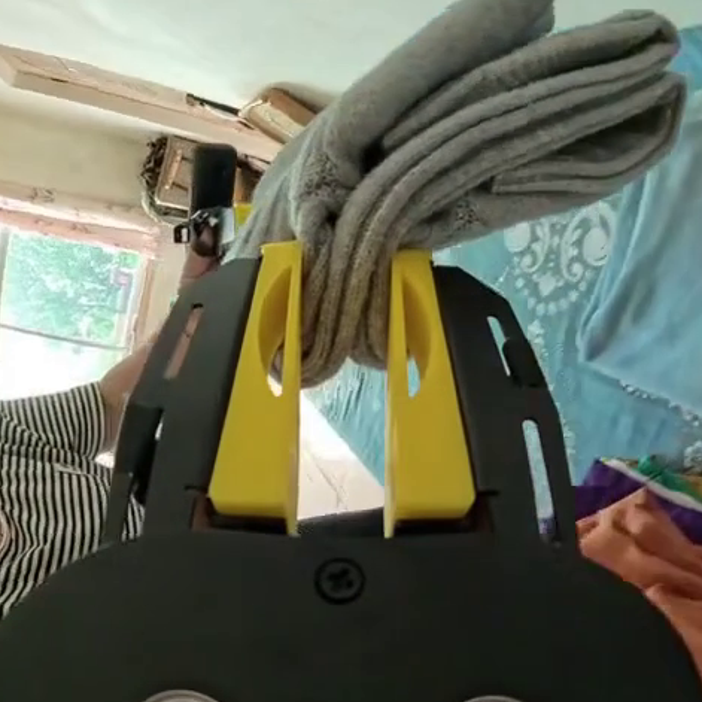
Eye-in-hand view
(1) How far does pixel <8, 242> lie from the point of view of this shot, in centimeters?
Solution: 297.6 cm
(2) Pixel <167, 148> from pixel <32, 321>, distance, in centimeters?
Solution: 234.8 cm
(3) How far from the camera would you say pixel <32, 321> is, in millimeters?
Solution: 3382 mm
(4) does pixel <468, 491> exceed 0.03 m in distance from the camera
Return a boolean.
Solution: true
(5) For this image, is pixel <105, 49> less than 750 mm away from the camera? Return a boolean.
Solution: false
